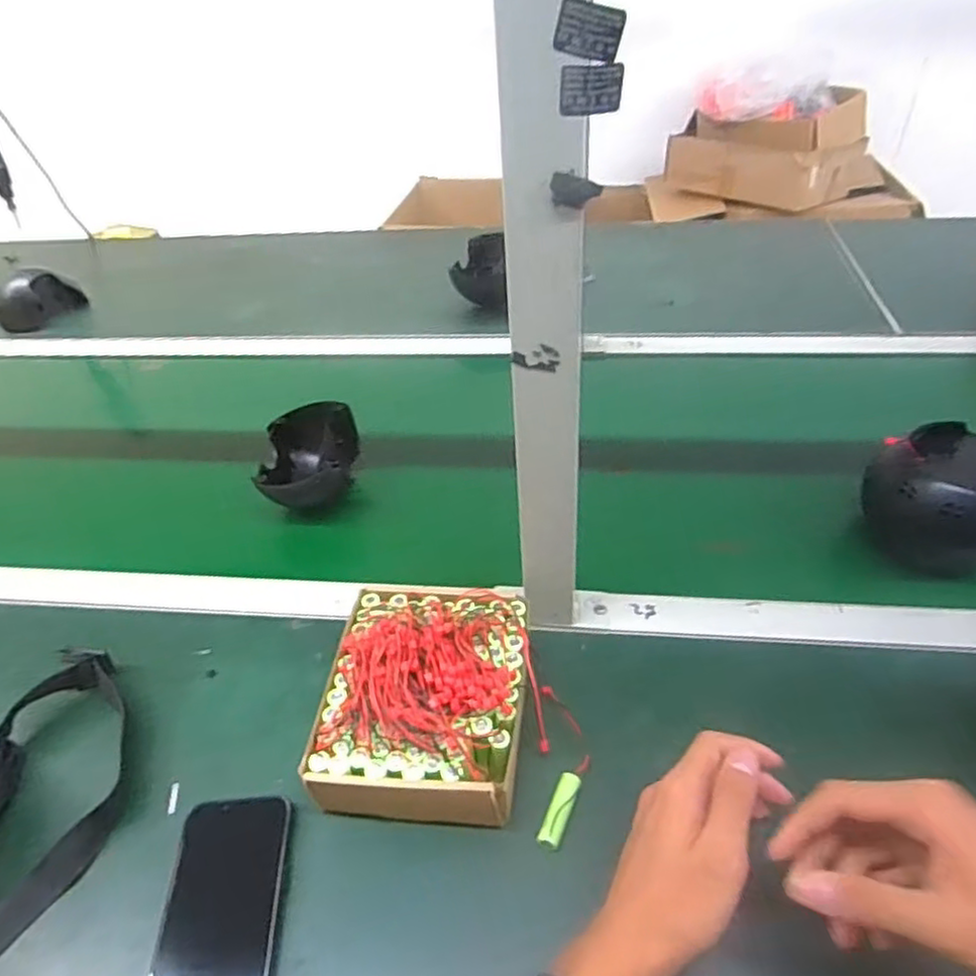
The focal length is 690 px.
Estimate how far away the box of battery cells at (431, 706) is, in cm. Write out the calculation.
Edge pixels: (417, 586), (417, 823)
True size ≈ 16.8 cm
Size in the image = 823 - 586 = 237 px
Depth = focal length * true size / size in the image = 690 * 16.8 / 237 = 48.9 cm
